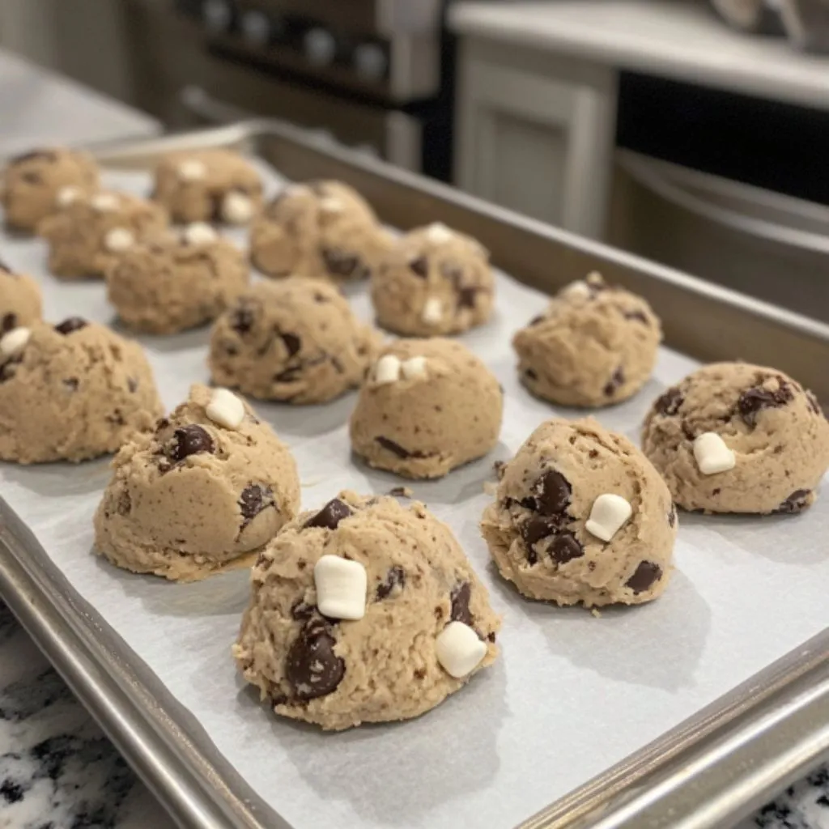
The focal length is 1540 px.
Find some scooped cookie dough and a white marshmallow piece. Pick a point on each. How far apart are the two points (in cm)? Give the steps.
Scooped cookie dough: pixel (365, 616), depth ≈ 29.4 cm
White marshmallow piece: pixel (340, 588), depth ≈ 29.3 cm
Offset across the image ≈ 0.7 cm
Depth offset = 29.4 - 29.3 = 0.1 cm
Total distance = √(offset across the image² + depth offset²) = √(0.7² + 0.1²) = 0.7 cm
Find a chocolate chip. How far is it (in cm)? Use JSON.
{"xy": [313, 661], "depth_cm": 28.9}
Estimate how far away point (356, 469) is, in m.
0.391
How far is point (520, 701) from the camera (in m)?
0.301
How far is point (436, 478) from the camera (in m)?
0.383
